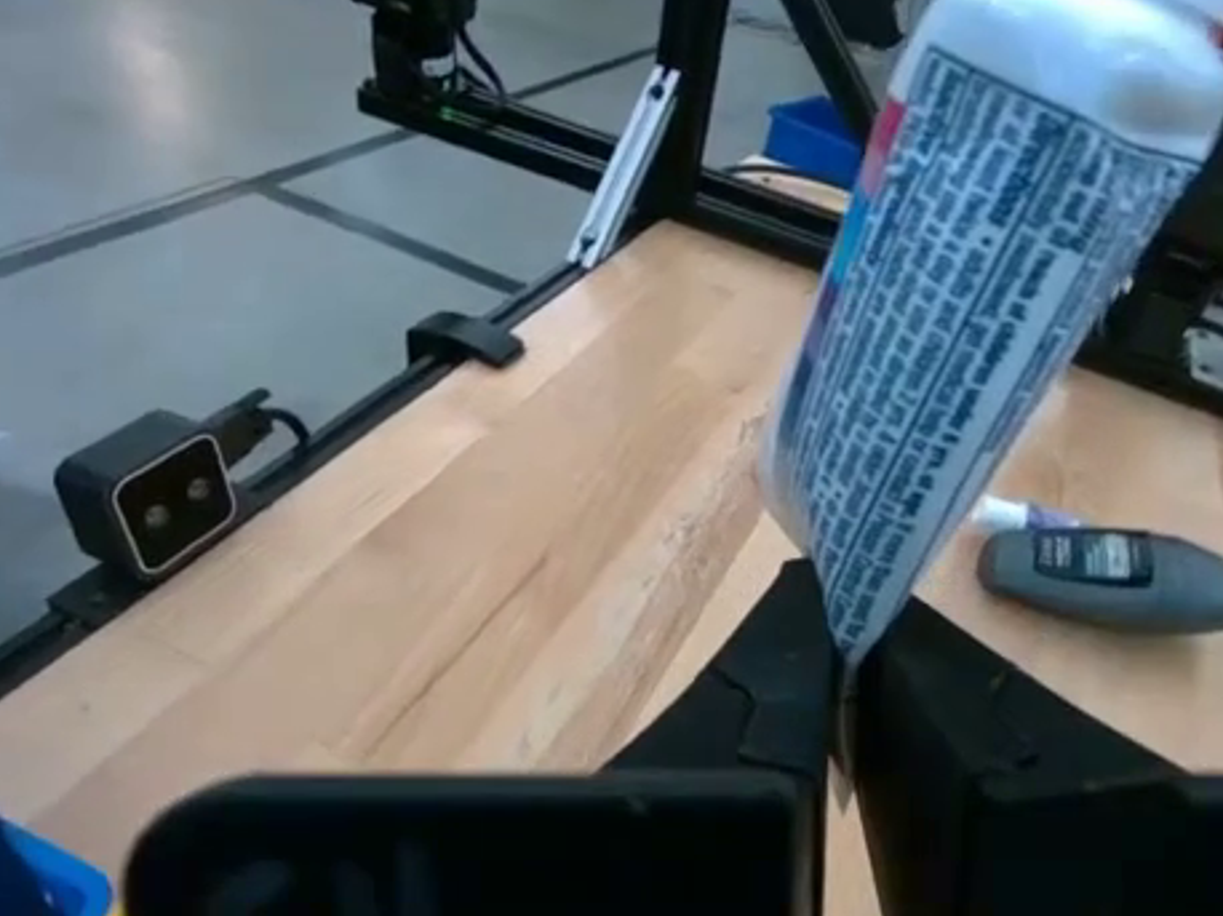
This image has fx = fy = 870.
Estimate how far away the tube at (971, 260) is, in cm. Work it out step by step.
Physical size ≈ 2.3 cm
Endpoints: (856, 184), (1085, 337)
Apparent size = √((1085 - 856)² + (337 - 184)²) = 275 px
Distance = focal length × physical size / apparent size = 870 × 2.3 / 275 = 7.3 cm
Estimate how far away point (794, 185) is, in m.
0.741
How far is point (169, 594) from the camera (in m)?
0.322
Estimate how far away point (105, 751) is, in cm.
27.2
